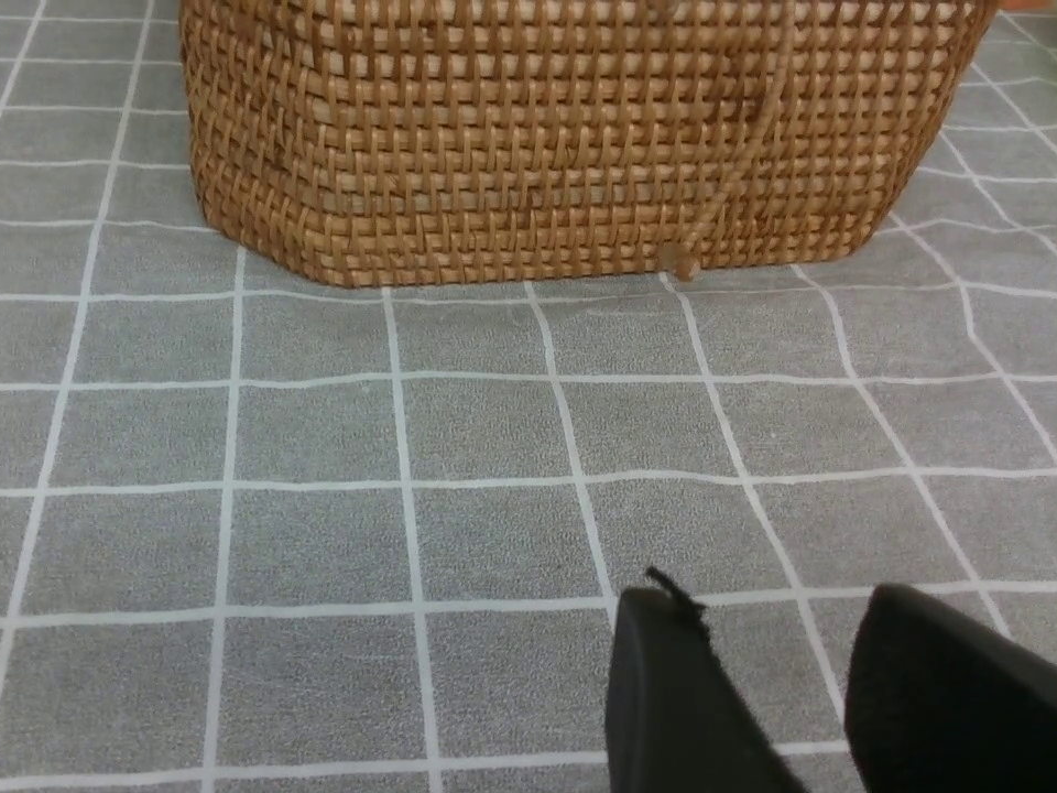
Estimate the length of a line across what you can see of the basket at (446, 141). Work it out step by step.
Physical size ≈ 24.4 cm
Edge pixels: (191, 143), (929, 143)
Size in pixels = 929 - 191 = 738 px
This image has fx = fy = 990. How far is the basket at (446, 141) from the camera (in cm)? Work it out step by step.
Distance = focal length * physical size / size in pixels = 990 * 24.4 / 738 = 32.7 cm
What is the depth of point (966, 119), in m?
0.431
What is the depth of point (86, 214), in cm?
35.2
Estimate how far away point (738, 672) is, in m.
0.235
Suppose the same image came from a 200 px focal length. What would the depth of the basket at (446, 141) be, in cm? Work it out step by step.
Distance = focal length * physical size / size in pixels = 200 * 24.4 / 738 = 6.6 cm
